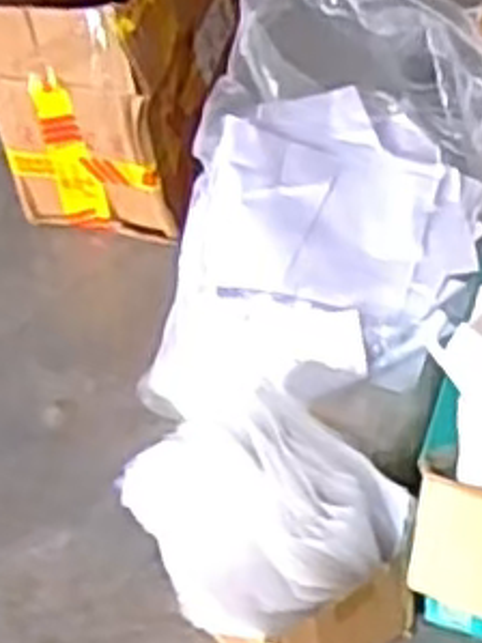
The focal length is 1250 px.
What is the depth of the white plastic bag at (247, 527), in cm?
95.7
